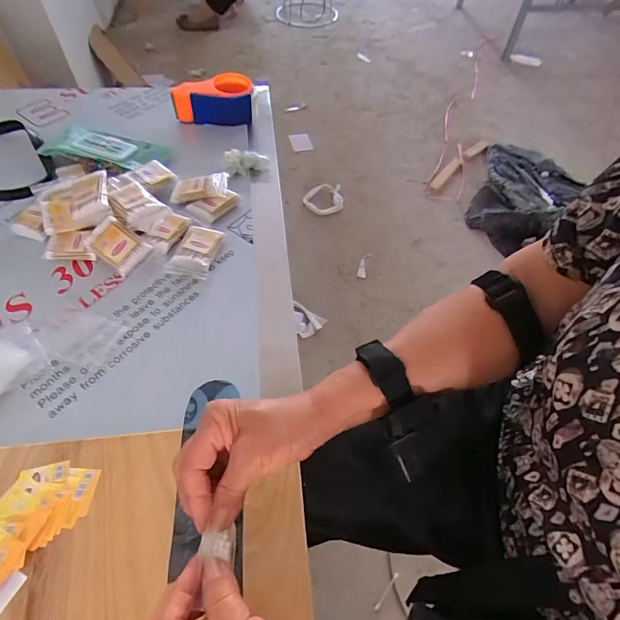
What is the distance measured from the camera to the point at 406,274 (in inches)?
47.56

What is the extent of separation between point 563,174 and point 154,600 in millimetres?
1689

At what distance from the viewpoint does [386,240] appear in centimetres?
127.0

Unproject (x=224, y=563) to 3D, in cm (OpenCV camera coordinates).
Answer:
(-5.7, 17.0, 26.6)

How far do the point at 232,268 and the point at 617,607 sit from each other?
0.531 m

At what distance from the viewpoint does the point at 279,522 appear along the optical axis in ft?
1.155

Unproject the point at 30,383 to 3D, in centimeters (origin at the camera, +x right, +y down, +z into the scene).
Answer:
(-33.3, 8.7, 47.2)

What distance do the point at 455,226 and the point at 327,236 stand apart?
422 millimetres

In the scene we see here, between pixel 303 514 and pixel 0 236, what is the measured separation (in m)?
0.612

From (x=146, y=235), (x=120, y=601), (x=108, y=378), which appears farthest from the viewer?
(x=146, y=235)

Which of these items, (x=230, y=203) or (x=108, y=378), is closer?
(x=108, y=378)

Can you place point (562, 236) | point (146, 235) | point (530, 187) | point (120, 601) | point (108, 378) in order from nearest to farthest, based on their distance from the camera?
1. point (562, 236)
2. point (120, 601)
3. point (108, 378)
4. point (146, 235)
5. point (530, 187)

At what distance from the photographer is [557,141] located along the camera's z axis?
155.0 cm

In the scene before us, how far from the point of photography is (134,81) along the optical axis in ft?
5.748

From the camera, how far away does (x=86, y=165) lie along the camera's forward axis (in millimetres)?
674

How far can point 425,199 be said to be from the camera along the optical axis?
137.6 centimetres

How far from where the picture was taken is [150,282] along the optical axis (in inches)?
22.42

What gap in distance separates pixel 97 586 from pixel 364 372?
0.275m

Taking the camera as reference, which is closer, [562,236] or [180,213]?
[562,236]

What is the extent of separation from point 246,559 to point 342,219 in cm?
114.8

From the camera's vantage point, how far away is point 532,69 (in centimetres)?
191.9

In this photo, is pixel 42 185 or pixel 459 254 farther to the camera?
pixel 459 254

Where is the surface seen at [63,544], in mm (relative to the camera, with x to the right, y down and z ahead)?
(-208, 198, 336)
